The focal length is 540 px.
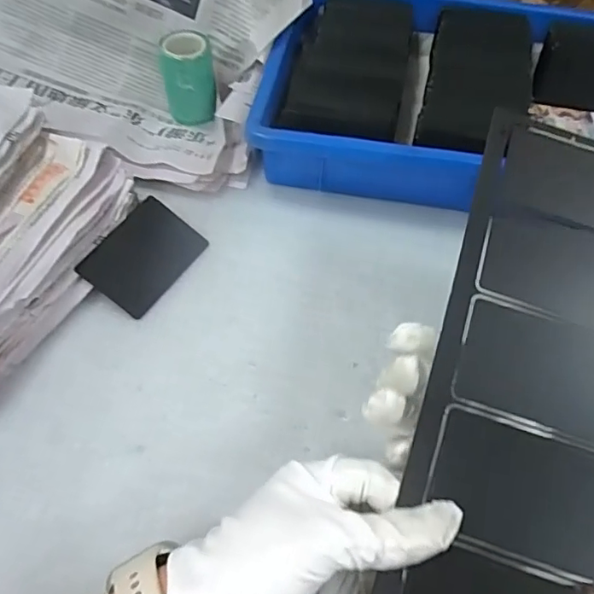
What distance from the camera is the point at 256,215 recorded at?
1.408 ft

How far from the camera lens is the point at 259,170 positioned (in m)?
0.449

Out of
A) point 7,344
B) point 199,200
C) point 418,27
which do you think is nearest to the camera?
point 7,344

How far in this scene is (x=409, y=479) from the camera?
0.249 m

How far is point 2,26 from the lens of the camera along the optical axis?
45.7cm

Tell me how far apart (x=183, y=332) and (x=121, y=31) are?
0.284 metres

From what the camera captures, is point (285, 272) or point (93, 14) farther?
point (93, 14)

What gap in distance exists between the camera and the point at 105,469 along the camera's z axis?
0.319 m

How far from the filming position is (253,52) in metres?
0.447

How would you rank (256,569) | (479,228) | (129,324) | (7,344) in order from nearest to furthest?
(256,569) < (479,228) < (7,344) < (129,324)

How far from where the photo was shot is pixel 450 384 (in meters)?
0.262

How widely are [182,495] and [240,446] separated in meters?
0.044

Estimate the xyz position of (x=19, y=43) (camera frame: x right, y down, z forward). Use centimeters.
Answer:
(-24.0, -21.9, 46.2)

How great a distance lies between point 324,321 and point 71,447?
7.20 inches

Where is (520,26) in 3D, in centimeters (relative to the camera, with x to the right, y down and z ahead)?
(21.0, -25.5, 50.3)

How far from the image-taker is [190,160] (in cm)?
44.6

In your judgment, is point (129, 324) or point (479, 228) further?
point (129, 324)

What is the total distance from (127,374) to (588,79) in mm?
489

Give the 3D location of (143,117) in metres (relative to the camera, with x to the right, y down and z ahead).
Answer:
(-0.135, -0.158, 0.470)

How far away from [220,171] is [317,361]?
0.593 ft

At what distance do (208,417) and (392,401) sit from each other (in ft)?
0.437

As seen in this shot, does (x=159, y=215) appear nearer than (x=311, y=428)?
No

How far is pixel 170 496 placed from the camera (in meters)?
0.317
